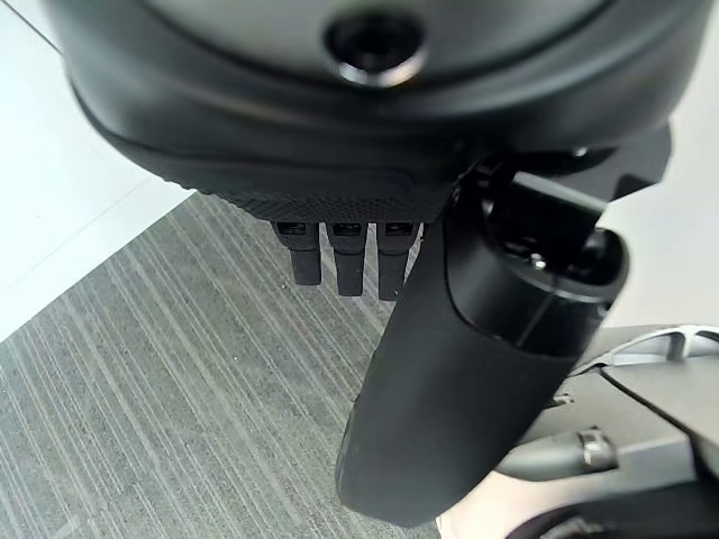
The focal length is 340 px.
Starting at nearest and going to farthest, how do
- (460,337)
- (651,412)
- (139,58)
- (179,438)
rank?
(139,58) < (460,337) < (651,412) < (179,438)

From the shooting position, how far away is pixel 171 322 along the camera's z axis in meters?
0.628

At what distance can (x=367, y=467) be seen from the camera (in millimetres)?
103

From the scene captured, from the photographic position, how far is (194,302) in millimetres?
633

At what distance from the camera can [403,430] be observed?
0.273ft

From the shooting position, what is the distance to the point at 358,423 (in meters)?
0.099

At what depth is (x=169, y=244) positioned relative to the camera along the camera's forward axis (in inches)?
26.05

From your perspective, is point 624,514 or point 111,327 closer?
point 624,514

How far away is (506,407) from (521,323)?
21 mm

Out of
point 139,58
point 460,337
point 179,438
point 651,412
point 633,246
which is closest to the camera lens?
point 139,58

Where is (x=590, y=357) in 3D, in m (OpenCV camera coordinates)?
(0.083, 0.029, 0.132)

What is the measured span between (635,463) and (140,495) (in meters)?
0.745

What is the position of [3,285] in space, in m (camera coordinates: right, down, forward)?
(-0.733, 0.003, 0.662)

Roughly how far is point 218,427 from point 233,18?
0.662 meters

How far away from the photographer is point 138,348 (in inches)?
24.53

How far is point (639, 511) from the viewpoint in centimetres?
7.5

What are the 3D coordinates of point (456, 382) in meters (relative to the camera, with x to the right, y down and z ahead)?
(0.017, 0.020, 0.071)

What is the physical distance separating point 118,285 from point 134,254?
0.216 feet

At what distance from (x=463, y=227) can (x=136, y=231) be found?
799 mm

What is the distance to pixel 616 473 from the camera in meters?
0.080

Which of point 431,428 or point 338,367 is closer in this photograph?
point 431,428

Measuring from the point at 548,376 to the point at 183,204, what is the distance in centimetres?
75.7

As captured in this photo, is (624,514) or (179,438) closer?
(624,514)
